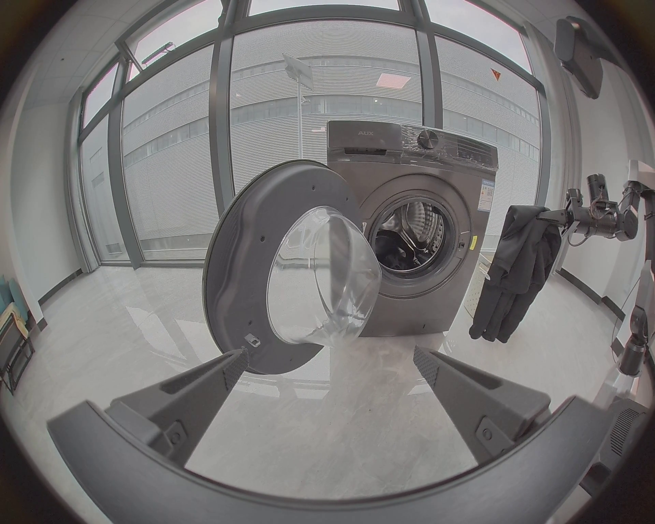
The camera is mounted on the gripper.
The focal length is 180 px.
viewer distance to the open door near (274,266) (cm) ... 25
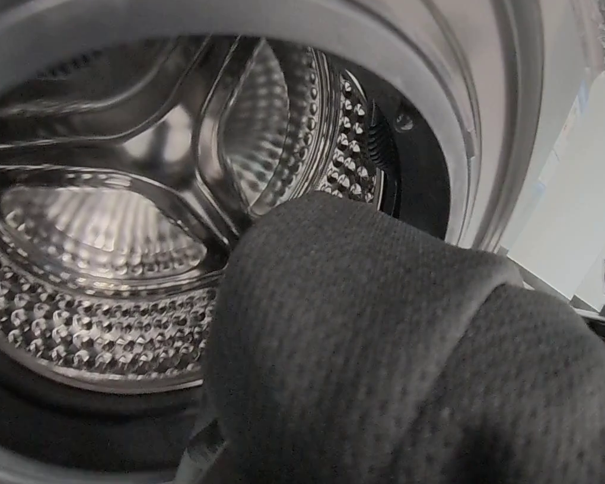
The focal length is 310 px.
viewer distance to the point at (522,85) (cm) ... 14
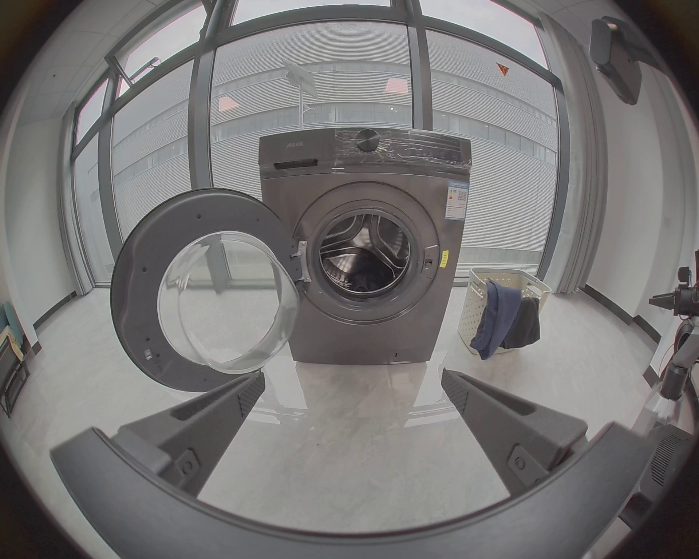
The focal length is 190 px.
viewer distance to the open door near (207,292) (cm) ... 31
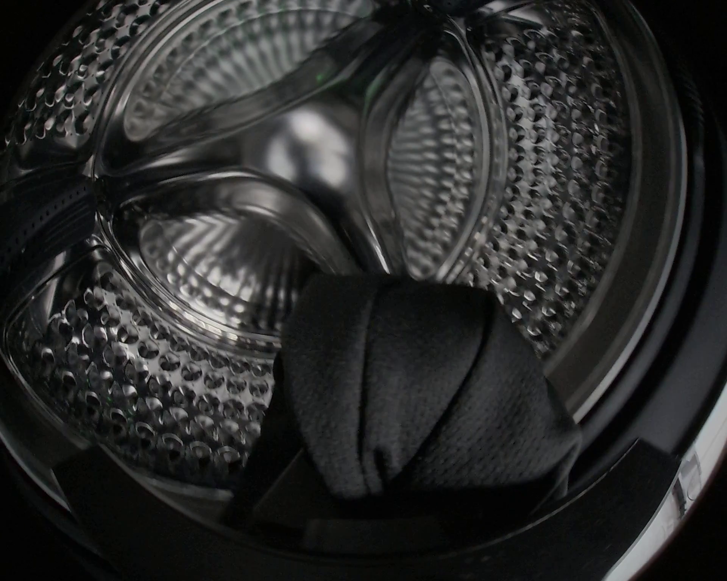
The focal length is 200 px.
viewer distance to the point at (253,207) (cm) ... 15
